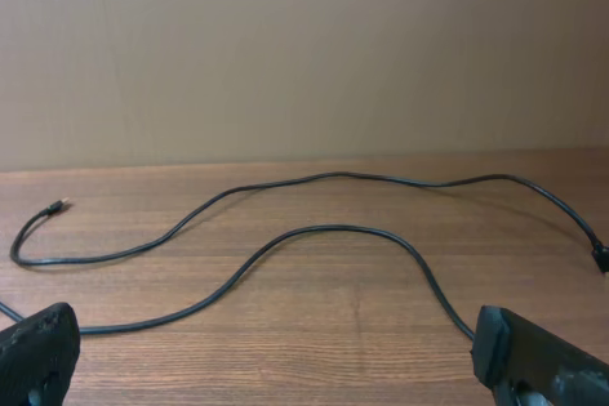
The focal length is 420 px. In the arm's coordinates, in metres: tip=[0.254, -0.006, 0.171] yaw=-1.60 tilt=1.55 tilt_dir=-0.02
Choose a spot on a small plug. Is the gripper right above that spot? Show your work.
Small plug: pixel (603, 253)
Going straight down, the gripper lands: below the image
Error right in the image ≈ 0.279 m
Error up in the image ≈ 0.236 m
Image right, in the arm's axes = (cos(yaw), sin(yaw)) = (cos(-1.60), sin(-1.60)) = (-0.029, -1.000)
Image up, in the arm's axes = (-sin(yaw), cos(yaw)) = (1.000, -0.029)
Move = error right × image right + error up × image up = 0.279 × (-0.029, -1.000) + 0.236 × (1.000, -0.029) = (0.228, -0.286) m
Target = tip + move = (0.254, -0.006) + (0.228, -0.286) = (0.482, -0.292) m
Length of the move = √(0.228² + (-0.286)²) = 0.366 m
Lined up (within 0.02 m)? 0.366 ≥ 0.02, so no
